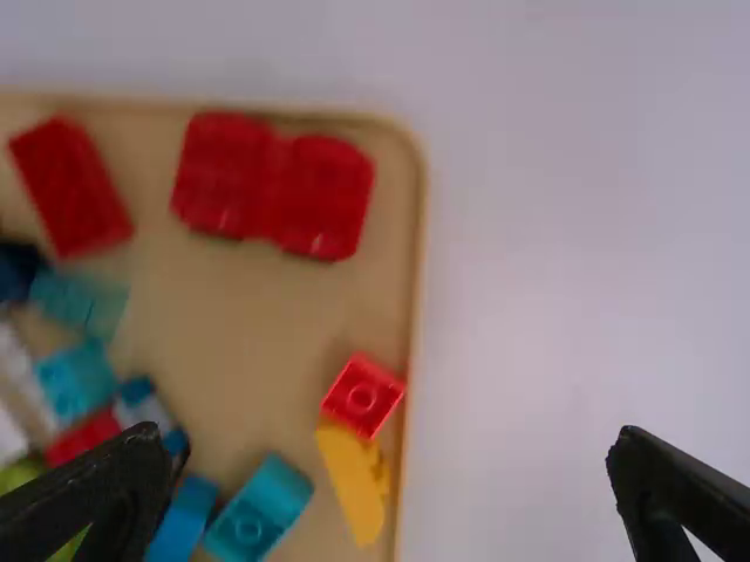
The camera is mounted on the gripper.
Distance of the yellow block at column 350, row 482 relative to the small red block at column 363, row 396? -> 1.6 in
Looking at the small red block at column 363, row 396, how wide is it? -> 1.3 in
